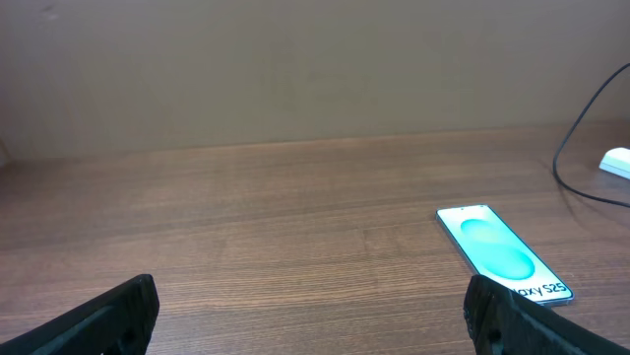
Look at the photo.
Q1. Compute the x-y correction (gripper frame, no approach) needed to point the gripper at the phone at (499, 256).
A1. Move the gripper 7.4 in right and 5.5 in down.

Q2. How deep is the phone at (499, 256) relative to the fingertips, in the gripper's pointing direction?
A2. Estimated 7.3 in.

